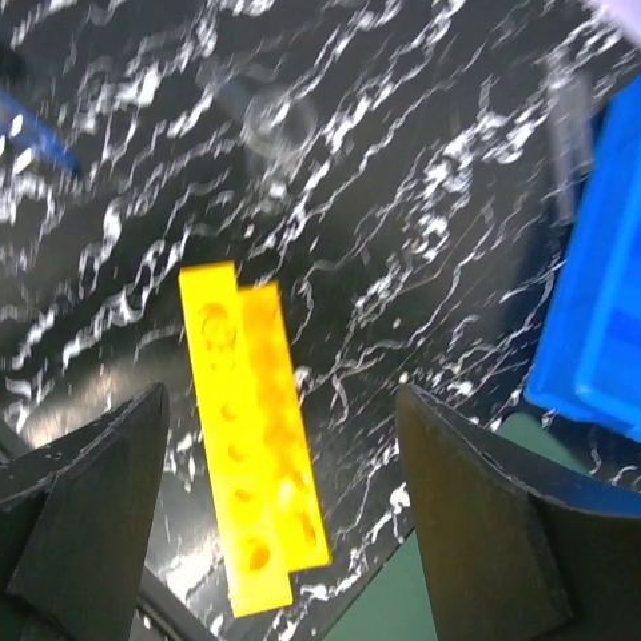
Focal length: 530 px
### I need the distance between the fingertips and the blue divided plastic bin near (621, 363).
17.3 inches

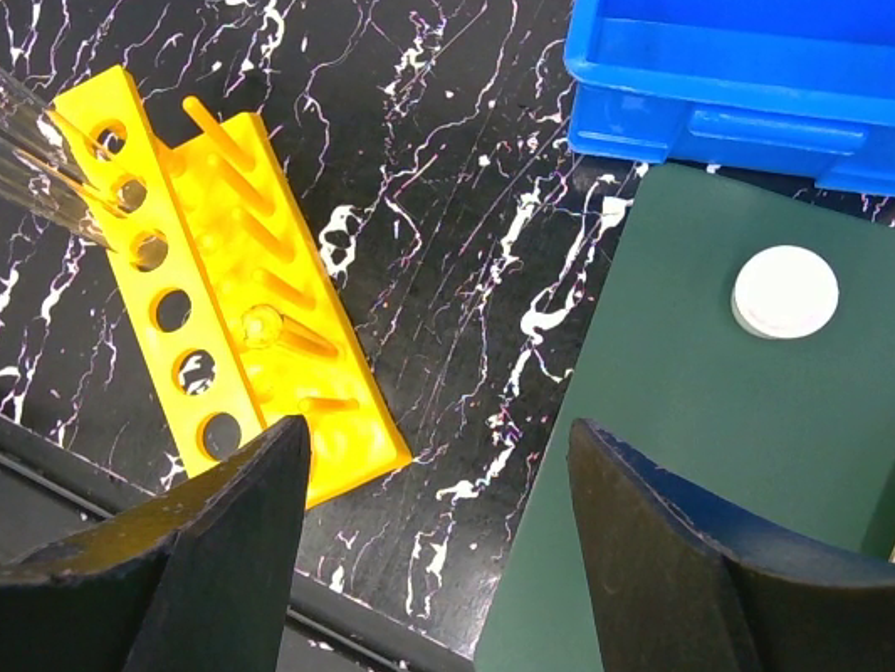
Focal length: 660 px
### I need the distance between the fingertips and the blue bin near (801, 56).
13.7 inches

